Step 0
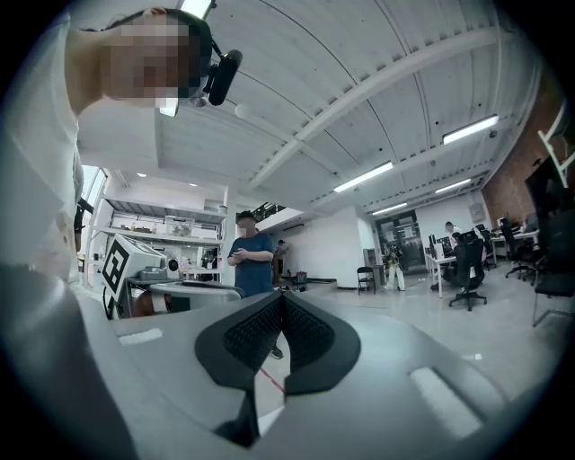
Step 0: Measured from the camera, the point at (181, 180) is 2.26 m away.
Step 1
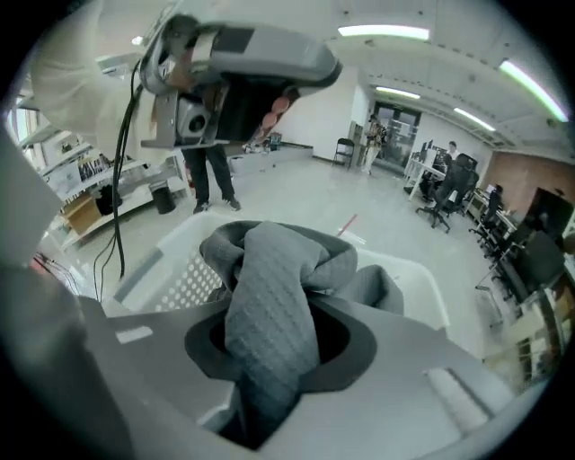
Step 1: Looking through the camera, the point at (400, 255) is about 1.06 m away.
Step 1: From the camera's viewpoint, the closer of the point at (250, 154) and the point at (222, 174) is the point at (222, 174).
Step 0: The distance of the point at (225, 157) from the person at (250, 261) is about 1.96 m.
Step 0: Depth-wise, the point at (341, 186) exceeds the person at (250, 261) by 1.10 m.
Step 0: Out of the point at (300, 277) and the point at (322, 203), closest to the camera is the point at (322, 203).
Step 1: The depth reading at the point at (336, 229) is 1.32 m.
